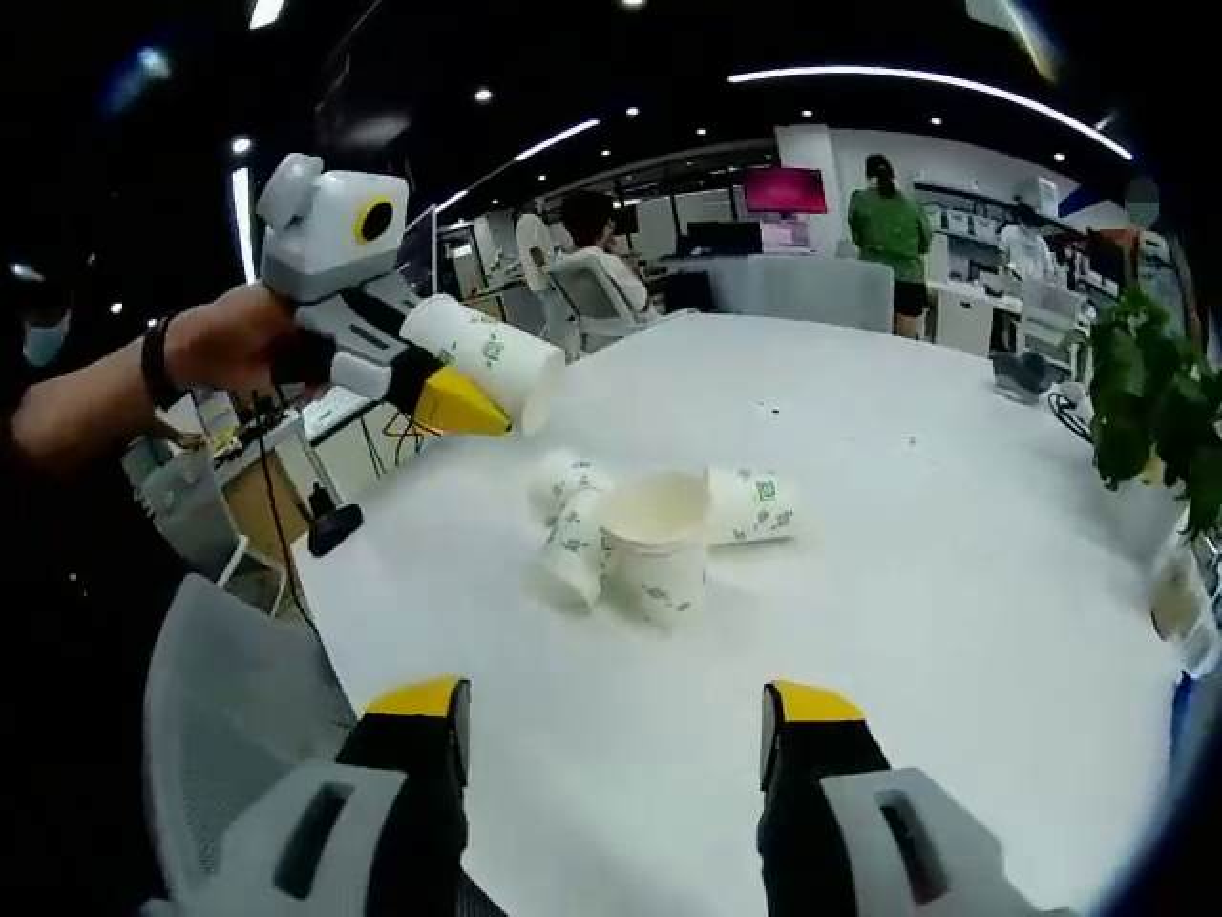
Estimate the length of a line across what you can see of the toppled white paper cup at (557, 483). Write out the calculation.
Real size ≈ 7.1 cm
Edges: (531, 500), (590, 464)
Size in the image = √((590 - 531)² + (500 - 464)²) = 69 px
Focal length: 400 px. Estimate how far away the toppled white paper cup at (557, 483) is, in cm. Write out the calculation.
Distance from the camera = focal length × real size / size in the image = 400 × 7.1 / 69 = 41.2 cm
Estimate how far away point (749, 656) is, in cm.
25.4
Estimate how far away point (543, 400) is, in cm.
21.5
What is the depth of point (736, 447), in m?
0.48
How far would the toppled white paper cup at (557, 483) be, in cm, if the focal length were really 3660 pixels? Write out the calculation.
Distance from the camera = focal length × real size / size in the image = 3660 × 7.1 / 69 = 376.6 cm
